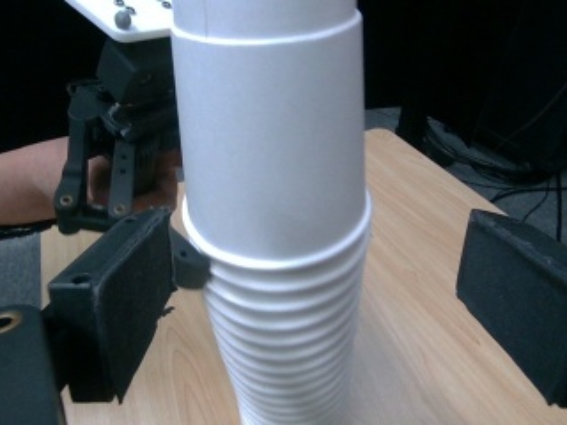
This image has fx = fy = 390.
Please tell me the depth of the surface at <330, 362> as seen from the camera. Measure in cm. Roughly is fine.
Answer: 20 cm
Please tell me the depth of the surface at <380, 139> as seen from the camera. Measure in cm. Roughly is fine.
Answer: 70 cm
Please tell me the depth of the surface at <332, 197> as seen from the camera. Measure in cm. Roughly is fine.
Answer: 14 cm
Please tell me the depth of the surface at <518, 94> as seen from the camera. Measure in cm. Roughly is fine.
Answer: 143 cm
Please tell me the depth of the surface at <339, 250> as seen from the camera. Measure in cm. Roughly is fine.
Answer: 16 cm
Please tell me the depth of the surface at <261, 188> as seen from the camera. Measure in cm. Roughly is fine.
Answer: 13 cm
